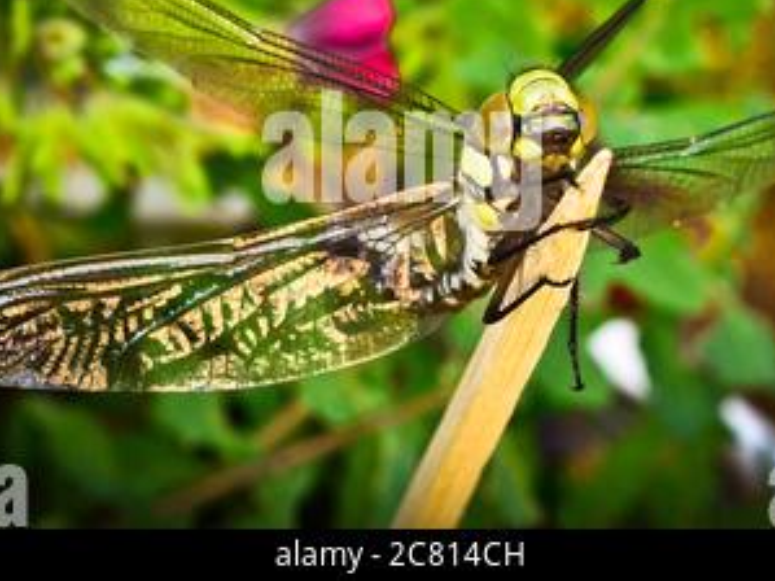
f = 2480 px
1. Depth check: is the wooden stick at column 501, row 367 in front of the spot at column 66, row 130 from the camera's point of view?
yep
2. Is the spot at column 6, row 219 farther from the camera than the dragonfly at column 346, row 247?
yep
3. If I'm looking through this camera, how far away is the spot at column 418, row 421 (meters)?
0.316 meters
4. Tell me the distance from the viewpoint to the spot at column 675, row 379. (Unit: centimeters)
32.6 centimeters
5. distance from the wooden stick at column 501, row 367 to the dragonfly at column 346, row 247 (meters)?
0.020 meters
